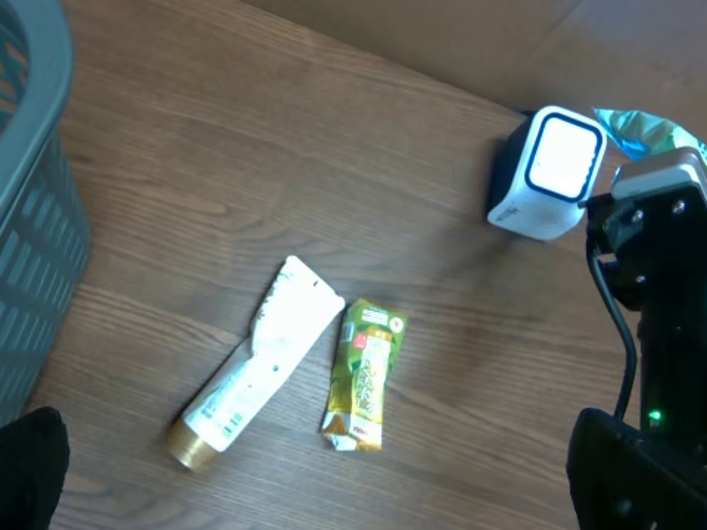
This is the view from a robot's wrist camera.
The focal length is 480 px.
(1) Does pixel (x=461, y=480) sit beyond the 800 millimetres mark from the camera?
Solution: no
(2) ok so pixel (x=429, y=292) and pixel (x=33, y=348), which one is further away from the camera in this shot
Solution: pixel (x=429, y=292)
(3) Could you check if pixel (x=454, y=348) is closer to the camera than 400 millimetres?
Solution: no
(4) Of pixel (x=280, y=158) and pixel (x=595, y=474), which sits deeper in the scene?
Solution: pixel (x=280, y=158)
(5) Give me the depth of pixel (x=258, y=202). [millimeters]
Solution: 503 millimetres
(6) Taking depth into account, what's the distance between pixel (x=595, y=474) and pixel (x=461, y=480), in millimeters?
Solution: 452 millimetres
